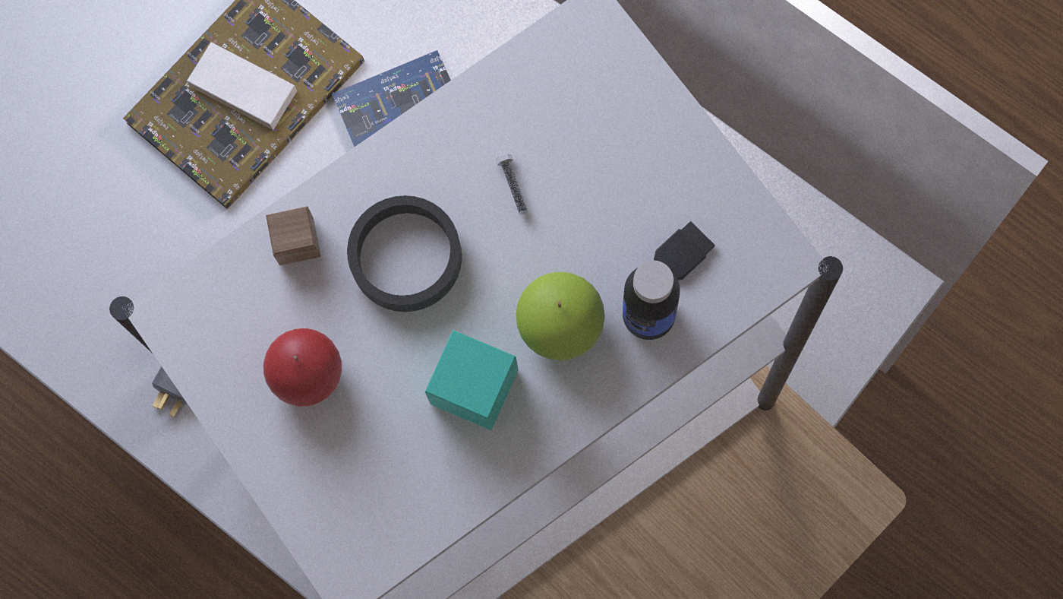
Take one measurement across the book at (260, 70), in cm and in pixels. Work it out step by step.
Actual size ≈ 23.9 cm
Edge pixels: (174, 164), (312, 15)
Size in pixels = √((312 - 174)² + (164 - 15)²) = 203 px
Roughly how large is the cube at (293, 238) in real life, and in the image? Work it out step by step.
Actual size ≈ 4.1 cm
Edge pixels: (288, 210), (298, 260)
Size in pixels = √((298 - 288)² + (260 - 210)²) = 51 px
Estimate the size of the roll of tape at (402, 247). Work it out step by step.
Actual size ≈ 9.6 cm
Edge pixels: (390, 198), (418, 309)
Size in pixels = √((418 - 390)² + (309 - 198)²) = 114 px
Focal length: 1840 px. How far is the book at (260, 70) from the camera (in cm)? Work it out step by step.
Depth = focal length · actual size / size in pixels = 1840 · 23.9 / 203 = 216.6 cm
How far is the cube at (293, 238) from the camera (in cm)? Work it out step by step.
Depth = focal length · actual size / size in pixels = 1840 · 4.1 / 51 = 147.9 cm
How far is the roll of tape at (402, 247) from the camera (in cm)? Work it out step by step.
Depth = focal length · actual size / size in pixels = 1840 · 9.6 / 114 = 154.9 cm
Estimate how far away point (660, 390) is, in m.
1.480
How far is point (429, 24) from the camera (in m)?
2.183
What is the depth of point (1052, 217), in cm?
286.8
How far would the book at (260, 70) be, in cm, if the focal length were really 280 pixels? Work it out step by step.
Depth = focal length · actual size / size in pixels = 280 · 23.9 / 203 = 33.0 cm
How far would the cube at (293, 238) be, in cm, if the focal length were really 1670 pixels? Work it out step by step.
Depth = focal length · actual size / size in pixels = 1670 · 4.1 / 51 = 134.3 cm
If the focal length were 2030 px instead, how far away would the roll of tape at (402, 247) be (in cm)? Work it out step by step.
Depth = focal length · actual size / size in pixels = 2030 · 9.6 / 114 = 170.9 cm
